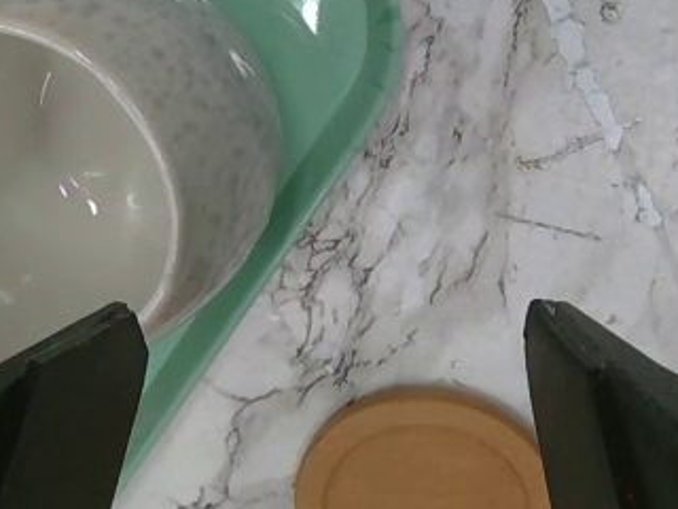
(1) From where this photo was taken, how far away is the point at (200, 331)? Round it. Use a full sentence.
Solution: The distance between the lens and the point at (200, 331) is 0.27 m.
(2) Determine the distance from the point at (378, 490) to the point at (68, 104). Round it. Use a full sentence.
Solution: The distance from the point at (378, 490) to the point at (68, 104) is 0.16 m.
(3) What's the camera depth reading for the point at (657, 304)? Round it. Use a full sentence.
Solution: The camera depth at the point at (657, 304) is 0.25 m.
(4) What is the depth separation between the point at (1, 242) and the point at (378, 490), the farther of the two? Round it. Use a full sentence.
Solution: The point at (378, 490) is more remote from the camera than the point at (1, 242) by 0.06 m.
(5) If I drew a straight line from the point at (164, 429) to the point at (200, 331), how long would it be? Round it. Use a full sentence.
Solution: The Euclidean distance from the point at (164, 429) to the point at (200, 331) measures 0.04 m.
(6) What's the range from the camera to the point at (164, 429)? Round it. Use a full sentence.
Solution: The estimated depth of the point at (164, 429) from the camera is 0.28 m.
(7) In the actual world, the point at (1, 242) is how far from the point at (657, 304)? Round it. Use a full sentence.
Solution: The 3D distance between the point at (1, 242) and the point at (657, 304) comes to 0.19 m.
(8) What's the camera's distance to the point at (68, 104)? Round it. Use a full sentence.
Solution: The point at (68, 104) is at a depth of 0.24 m.
